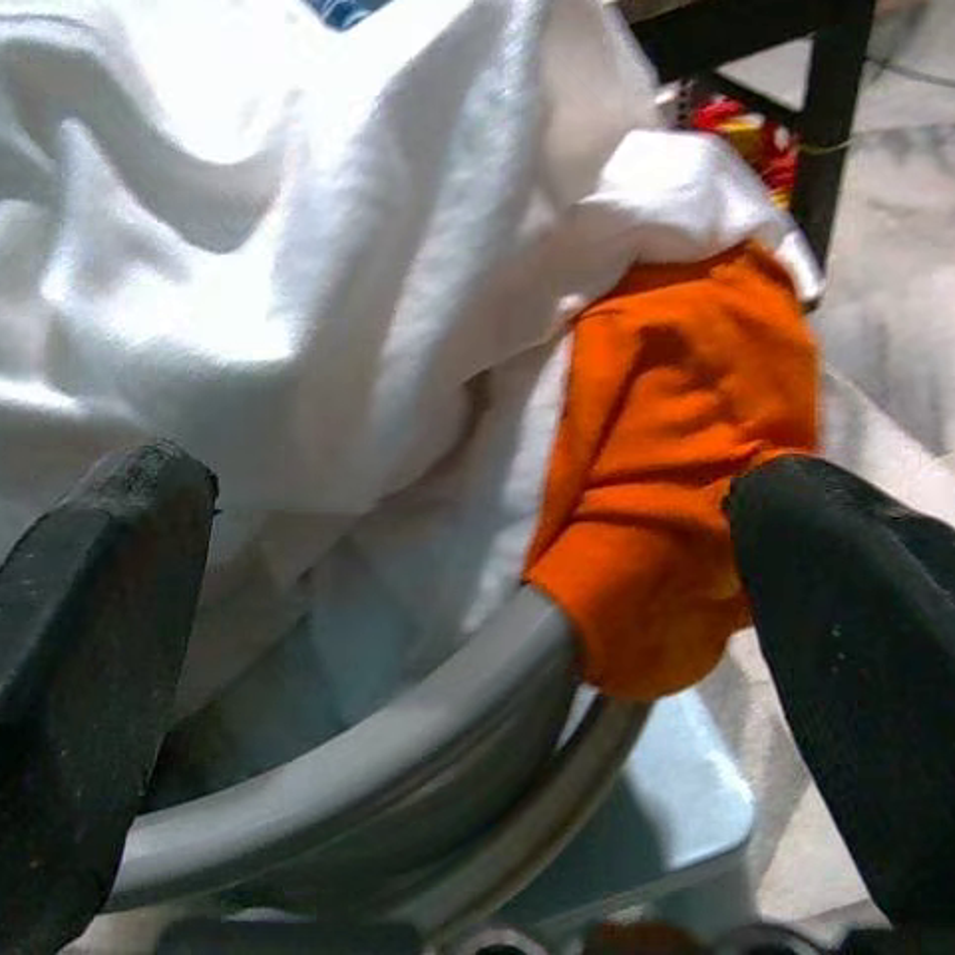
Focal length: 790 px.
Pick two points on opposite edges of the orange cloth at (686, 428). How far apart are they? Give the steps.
True span ≈ 10.8 cm
Opposite edges: (632, 699), (722, 254)
Apparent span = √((722 - 632)² + (699 - 254)²) = 454 px
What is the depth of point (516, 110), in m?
0.14
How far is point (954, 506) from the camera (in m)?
0.81
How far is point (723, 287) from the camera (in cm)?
18.5
